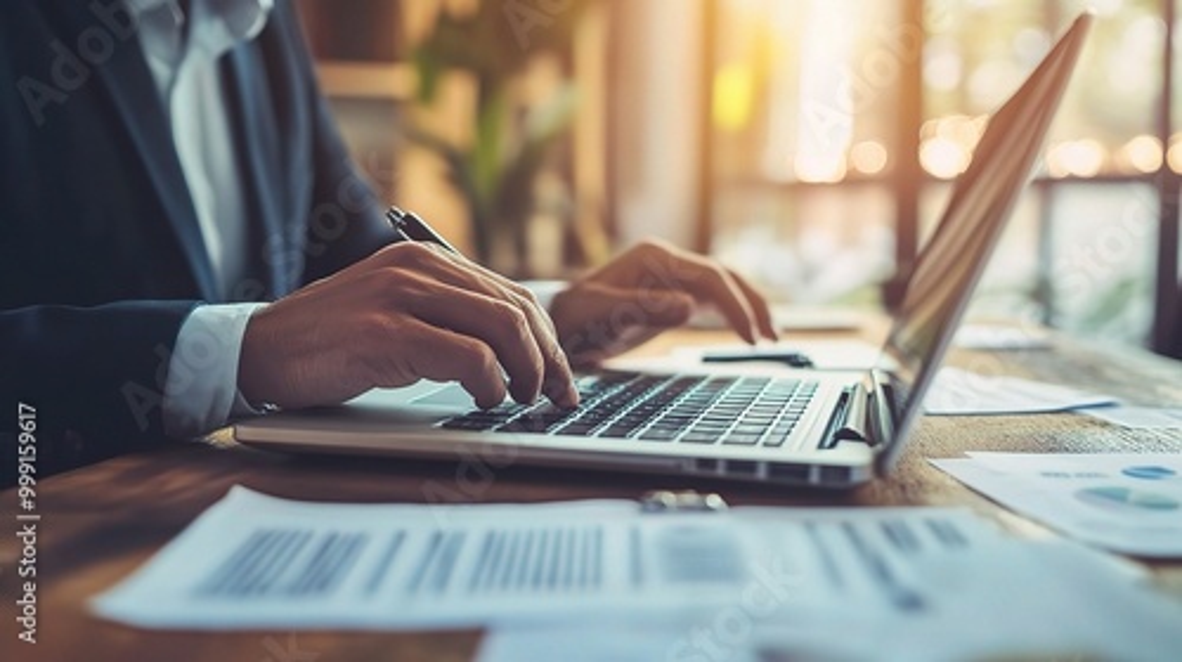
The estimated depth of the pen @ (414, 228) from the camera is 78.5 centimetres.
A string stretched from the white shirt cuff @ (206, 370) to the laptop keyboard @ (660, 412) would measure 20.2 centimetres.
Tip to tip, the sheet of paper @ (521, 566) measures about 30.0 centimetres.
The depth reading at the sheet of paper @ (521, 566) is 53.1 centimetres.
